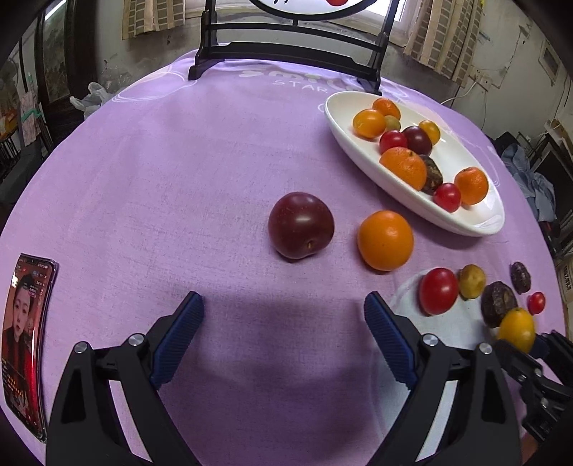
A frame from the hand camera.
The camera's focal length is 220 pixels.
From where this photo was taken, how far away is point (401, 244)?
11.9 cm
How much distance separates the camera from point (258, 357)?
10.2 cm
Quick check: how far is point (426, 204) from point (300, 62)?
38.1 cm
Which one is deeper in the image, point (426, 204) or point (300, 62)?
point (300, 62)
How much further away from here is point (283, 350) than point (124, 367)?
5.6 cm
Can you estimate how far point (258, 357) is from point (366, 171)?
15.1 cm
Q: distance between point (124, 367) and point (401, 244)?
14.9 cm
